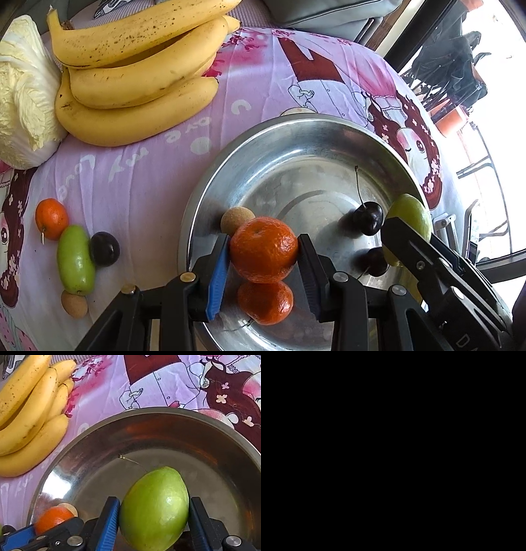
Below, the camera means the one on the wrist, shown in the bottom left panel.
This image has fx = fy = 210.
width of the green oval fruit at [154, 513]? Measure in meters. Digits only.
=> 0.04
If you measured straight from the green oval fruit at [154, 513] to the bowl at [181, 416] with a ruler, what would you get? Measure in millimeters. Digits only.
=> 104
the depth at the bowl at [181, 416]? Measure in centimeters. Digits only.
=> 18
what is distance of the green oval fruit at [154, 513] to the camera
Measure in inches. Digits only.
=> 4
